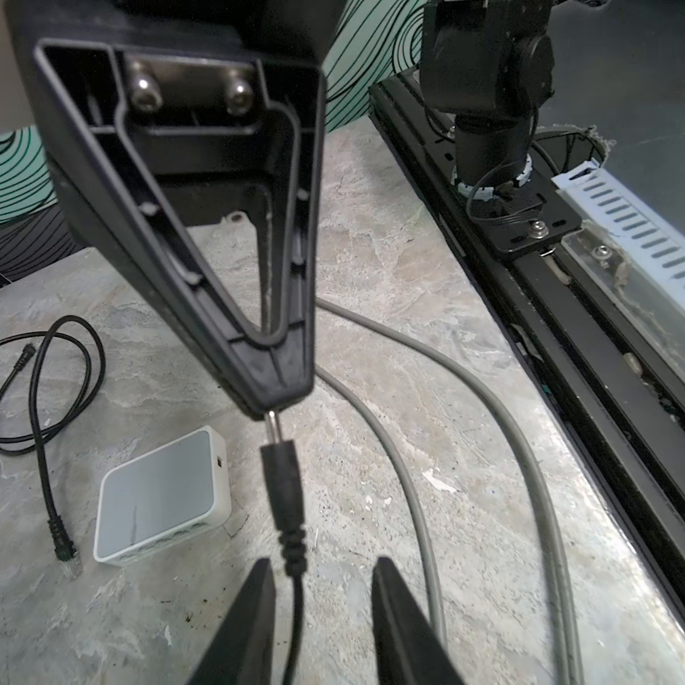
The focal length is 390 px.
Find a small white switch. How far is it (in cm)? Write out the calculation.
Position in the image: (162, 495)
Edges: (96, 524), (228, 469)
Span in pixels = sqrt((228 - 96)**2 + (524 - 469)**2) = 143 px
True span ~ 11.0 cm
Distance = focal length * true span / span in pixels = 390 * 11.0 / 143 = 30.0 cm
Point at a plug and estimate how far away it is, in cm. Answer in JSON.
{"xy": [283, 487], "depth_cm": 8.8}
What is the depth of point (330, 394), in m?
0.32
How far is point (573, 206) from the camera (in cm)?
33.3
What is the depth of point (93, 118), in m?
0.08
